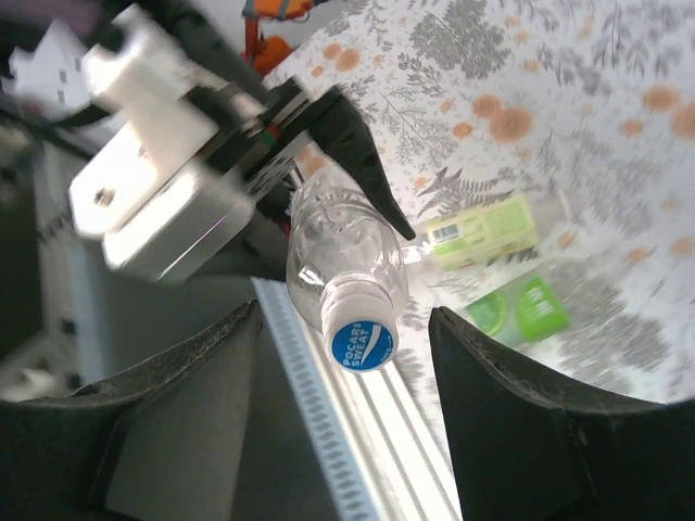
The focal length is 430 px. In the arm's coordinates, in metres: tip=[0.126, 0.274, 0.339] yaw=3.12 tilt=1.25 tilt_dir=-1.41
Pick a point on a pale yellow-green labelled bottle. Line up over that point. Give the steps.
Pale yellow-green labelled bottle: at (483, 230)
Going straight down, the gripper lands at: (363, 320)
Gap right in the picture ≈ 0.002 m
Gap up in the picture ≈ 0.131 m
Picture right, in the arm's axes = (cos(yaw), sin(yaw)) = (cos(3.12), sin(3.12)) = (-1.000, 0.022)
Picture up, in the arm's axes = (-sin(yaw), cos(yaw)) = (-0.022, -1.000)
Move = gap right × picture right + gap up × picture up = 0.002 × (-1.000, 0.022) + 0.131 × (-0.022, -1.000) = (-0.005, -0.131) m
Target = tip + move = (0.126, 0.274) + (-0.005, -0.131) = (0.121, 0.143) m
Length of the move = √((-0.005)² + (-0.131)²) = 0.131 m
Already lined up (within 0.02 m)? 0.131 ≥ 0.02, so no
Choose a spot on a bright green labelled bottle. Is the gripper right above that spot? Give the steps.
Bright green labelled bottle: at (523, 309)
Going straight down, the gripper lands at: (363, 320)
Gap right in the picture ≈ 0.028 m
Gap up in the picture ≈ 0.052 m
Picture right, in the arm's axes = (cos(yaw), sin(yaw)) = (cos(3.12), sin(3.12)) = (-1.000, 0.022)
Picture up, in the arm's axes = (-sin(yaw), cos(yaw)) = (-0.022, -1.000)
Move = gap right × picture right + gap up × picture up = 0.028 × (-1.000, 0.022) + 0.052 × (-0.022, -1.000) = (-0.029, -0.051) m
Target = tip + move = (0.126, 0.274) + (-0.029, -0.051) = (0.097, 0.223) m
Length of the move = √((-0.029)² + (-0.051)²) = 0.059 m
Lined up (within 0.02 m)? 0.059 ≥ 0.02, so no
